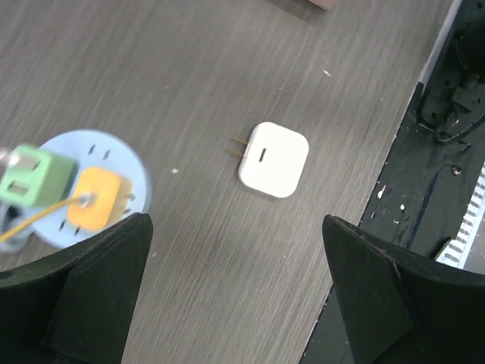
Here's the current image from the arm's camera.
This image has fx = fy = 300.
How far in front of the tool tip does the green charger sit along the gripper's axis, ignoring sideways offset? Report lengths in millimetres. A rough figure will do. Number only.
44
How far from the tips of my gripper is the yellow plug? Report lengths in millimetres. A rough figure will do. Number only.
106
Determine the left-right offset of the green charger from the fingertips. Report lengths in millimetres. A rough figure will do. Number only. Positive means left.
+132
